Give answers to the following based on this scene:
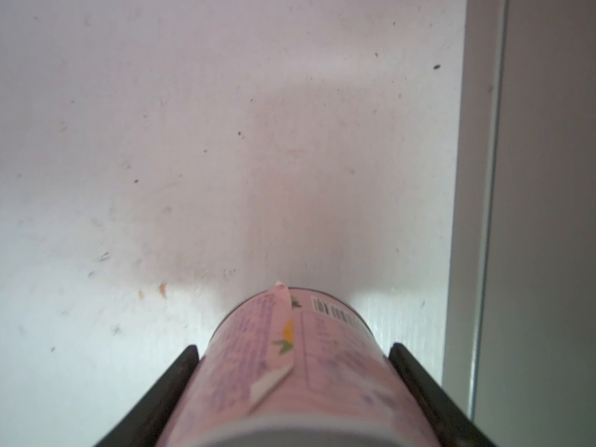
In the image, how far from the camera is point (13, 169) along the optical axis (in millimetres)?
124

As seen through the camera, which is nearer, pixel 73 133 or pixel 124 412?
pixel 73 133

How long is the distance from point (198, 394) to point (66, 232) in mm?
126

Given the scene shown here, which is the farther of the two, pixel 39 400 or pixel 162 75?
pixel 39 400

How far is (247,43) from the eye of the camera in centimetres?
11.8

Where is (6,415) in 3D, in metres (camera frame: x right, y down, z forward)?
(-0.171, 0.105, 0.143)

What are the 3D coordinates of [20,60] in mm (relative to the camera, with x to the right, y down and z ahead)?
(-136, -74, 117)

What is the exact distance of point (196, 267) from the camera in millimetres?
133

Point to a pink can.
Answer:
(317, 368)

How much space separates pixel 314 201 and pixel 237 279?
57mm

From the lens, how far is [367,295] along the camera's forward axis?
5.32 inches

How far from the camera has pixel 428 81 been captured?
12.2 cm

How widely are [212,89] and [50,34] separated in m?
0.081

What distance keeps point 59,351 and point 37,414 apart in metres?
0.041

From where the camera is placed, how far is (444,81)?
4.81 inches

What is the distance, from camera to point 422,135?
0.125 meters

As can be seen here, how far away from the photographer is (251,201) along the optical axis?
128 millimetres
